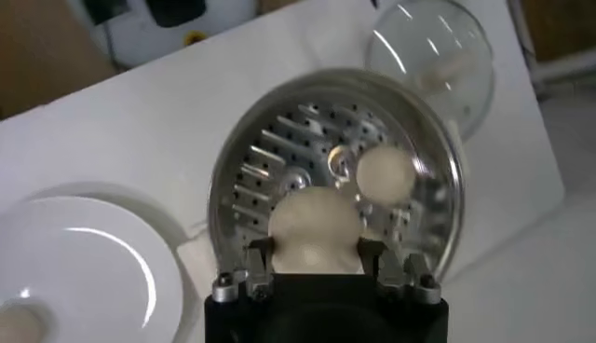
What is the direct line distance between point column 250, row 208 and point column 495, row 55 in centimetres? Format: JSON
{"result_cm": 58.5}
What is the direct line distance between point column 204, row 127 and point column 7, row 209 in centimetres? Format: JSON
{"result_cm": 29.8}
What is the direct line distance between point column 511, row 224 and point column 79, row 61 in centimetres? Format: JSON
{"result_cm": 125.4}
